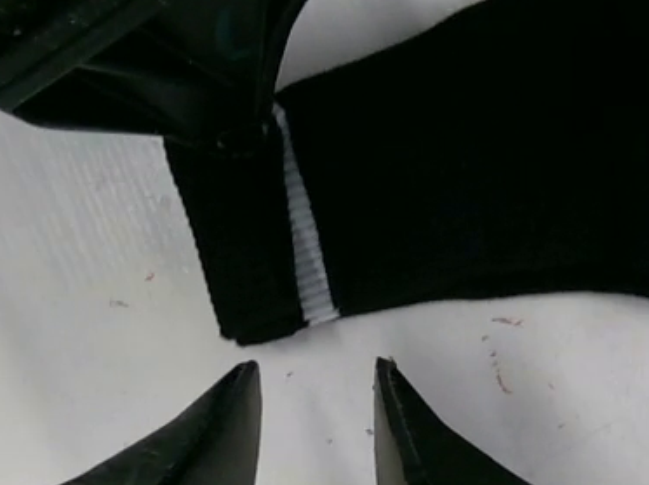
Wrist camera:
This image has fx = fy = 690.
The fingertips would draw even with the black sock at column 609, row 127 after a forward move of eight centimetres.
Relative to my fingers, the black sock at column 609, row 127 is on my right.
